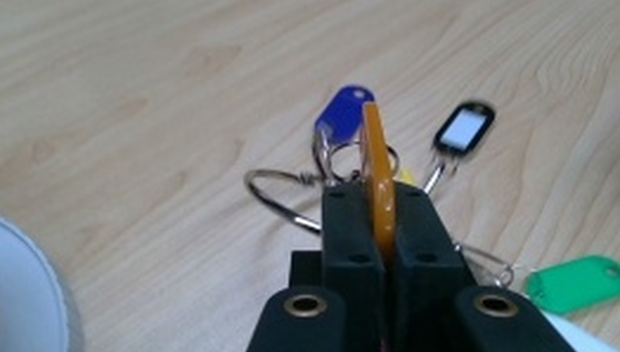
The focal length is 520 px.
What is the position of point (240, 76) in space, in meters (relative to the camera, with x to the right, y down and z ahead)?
(-0.040, -0.057, 0.297)

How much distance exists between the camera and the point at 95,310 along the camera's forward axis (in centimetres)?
20.6

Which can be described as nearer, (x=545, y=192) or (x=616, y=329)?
(x=616, y=329)

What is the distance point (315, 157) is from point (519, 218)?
0.336ft

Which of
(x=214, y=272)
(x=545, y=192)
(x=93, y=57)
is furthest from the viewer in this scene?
(x=93, y=57)

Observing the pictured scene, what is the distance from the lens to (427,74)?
303 mm

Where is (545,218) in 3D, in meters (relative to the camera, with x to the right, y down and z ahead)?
(0.112, 0.020, 0.241)

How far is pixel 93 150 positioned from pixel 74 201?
1.26 inches

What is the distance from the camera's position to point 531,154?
267 mm

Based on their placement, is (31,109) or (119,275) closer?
(119,275)

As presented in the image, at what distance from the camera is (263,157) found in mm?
259

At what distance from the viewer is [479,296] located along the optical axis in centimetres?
7.3

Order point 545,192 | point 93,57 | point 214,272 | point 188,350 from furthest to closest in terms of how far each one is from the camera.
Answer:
1. point 93,57
2. point 545,192
3. point 214,272
4. point 188,350

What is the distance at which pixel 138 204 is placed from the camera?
0.24 m

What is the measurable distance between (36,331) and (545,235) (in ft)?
0.71

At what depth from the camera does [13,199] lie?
23.9cm

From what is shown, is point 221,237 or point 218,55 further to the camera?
point 218,55

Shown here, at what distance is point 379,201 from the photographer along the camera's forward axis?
0.305 feet

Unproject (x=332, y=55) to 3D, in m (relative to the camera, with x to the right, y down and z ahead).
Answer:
(0.014, -0.072, 0.312)

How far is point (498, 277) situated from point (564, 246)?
0.126ft

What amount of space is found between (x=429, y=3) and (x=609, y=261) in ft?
0.68

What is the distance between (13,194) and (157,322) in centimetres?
9.9

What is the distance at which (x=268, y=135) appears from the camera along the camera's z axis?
0.27 meters
